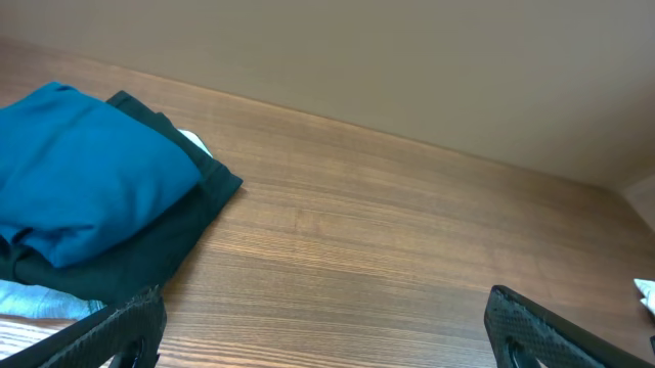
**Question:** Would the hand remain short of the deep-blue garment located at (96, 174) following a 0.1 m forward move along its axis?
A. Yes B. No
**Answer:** A. Yes

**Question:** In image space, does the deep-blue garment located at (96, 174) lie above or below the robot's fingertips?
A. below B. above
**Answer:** B. above

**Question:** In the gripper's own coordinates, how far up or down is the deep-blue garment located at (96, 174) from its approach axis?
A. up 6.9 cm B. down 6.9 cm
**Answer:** B. down 6.9 cm

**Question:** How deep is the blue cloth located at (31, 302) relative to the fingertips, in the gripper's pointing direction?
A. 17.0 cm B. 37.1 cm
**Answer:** A. 17.0 cm

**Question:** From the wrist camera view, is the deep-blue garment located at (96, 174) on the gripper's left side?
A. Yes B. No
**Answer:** A. Yes

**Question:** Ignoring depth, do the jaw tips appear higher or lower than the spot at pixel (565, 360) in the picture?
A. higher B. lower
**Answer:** A. higher

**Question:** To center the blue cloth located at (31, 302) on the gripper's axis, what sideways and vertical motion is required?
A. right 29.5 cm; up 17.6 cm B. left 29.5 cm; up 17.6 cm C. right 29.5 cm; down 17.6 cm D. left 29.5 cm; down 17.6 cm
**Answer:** D. left 29.5 cm; down 17.6 cm

